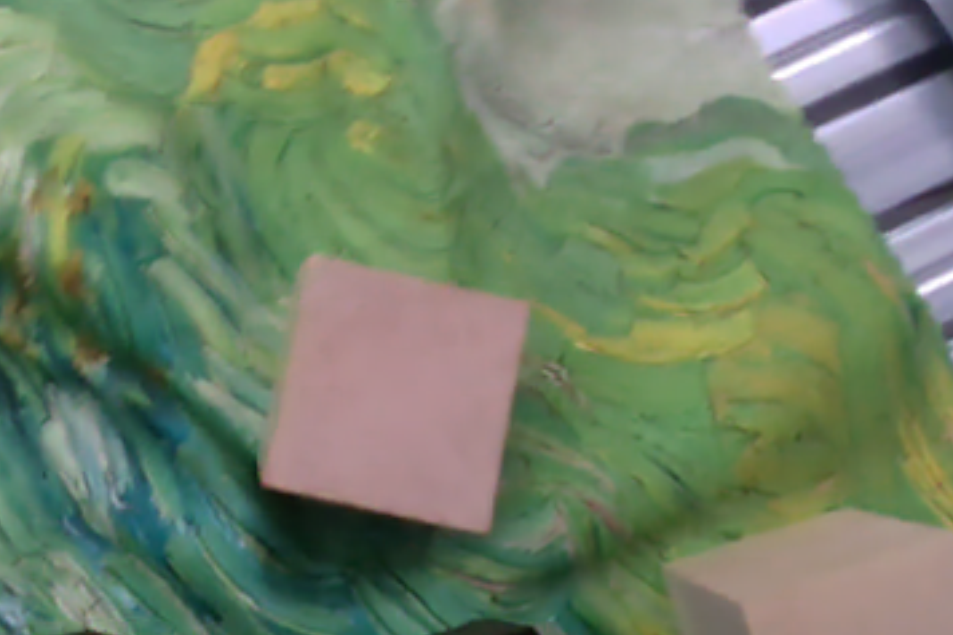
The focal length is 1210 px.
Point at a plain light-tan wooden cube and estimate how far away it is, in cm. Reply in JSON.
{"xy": [402, 341], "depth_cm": 30.0}
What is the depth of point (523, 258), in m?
0.362
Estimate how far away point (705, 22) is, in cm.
36.9
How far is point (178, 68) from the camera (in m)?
0.357
